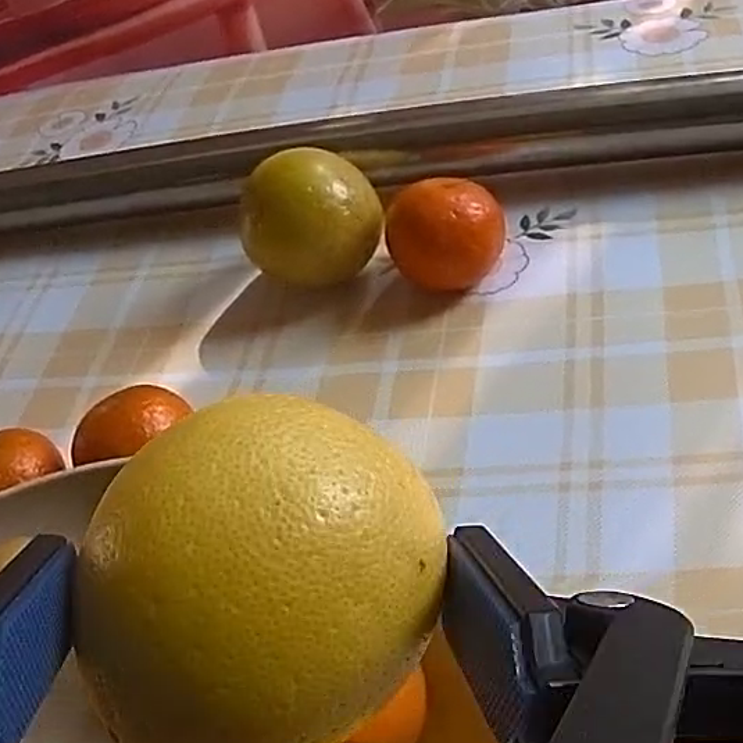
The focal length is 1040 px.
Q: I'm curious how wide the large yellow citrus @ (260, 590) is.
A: It's about 2.0 in across.
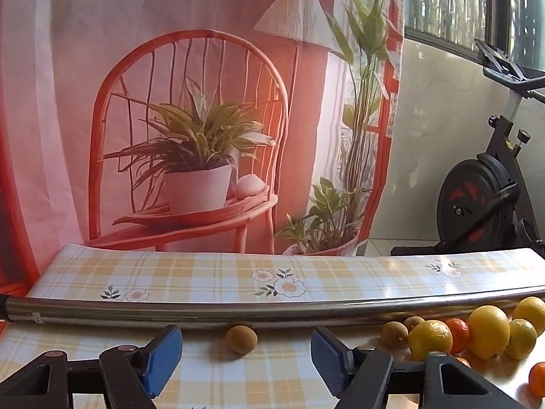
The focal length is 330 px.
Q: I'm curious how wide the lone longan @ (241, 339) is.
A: It's about 1.1 in across.
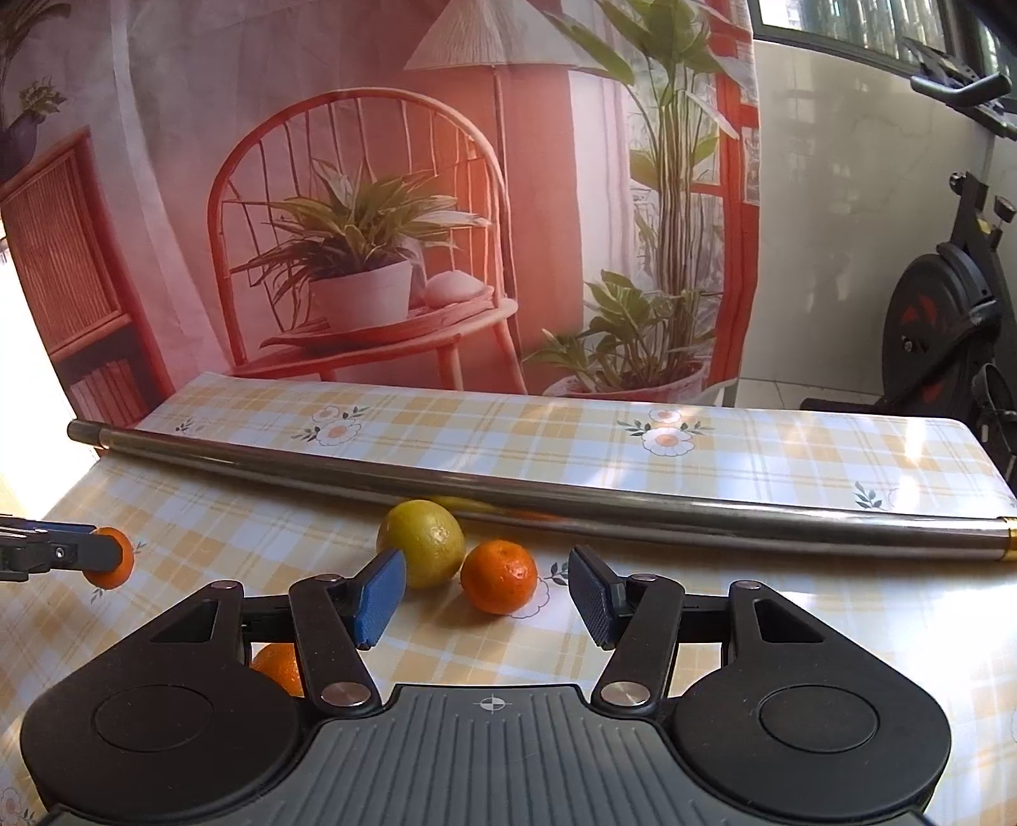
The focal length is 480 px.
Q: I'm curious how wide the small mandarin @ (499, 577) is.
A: It's about 1.5 in across.
